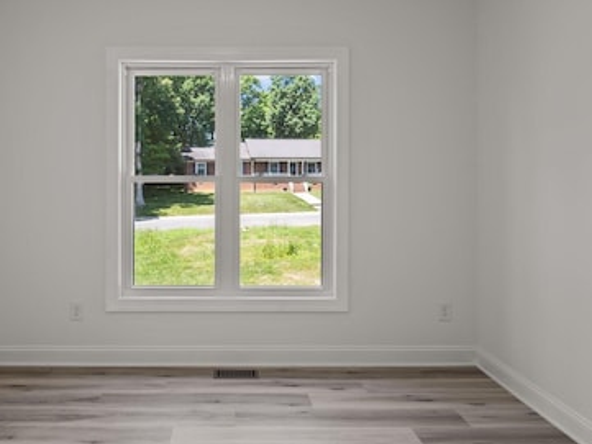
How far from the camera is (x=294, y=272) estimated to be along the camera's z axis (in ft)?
14.4

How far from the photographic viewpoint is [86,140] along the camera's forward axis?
3.98 m

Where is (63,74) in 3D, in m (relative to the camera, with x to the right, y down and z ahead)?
(-1.46, -0.92, 3.94)

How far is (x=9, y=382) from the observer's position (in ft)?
12.2

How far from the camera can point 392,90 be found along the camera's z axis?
165 inches

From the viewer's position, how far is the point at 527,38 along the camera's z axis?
360cm

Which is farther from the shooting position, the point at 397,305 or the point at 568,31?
the point at 397,305

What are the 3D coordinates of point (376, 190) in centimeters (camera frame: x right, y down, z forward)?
(50, -20, 423)

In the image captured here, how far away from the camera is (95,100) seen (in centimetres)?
397

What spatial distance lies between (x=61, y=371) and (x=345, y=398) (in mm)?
1720

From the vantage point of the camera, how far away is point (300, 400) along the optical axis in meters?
3.60

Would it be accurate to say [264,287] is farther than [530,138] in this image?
Yes

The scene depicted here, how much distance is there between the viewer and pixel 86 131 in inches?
157

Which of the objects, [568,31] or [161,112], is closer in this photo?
[568,31]

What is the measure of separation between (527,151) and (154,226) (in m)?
2.27

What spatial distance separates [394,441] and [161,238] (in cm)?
196

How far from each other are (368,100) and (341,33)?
17.9 inches

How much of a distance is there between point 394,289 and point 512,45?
1.61m

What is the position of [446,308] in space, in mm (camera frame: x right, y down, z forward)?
(937, 540, 4328)

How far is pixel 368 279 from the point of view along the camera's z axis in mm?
4260

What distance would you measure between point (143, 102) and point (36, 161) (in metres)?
0.78
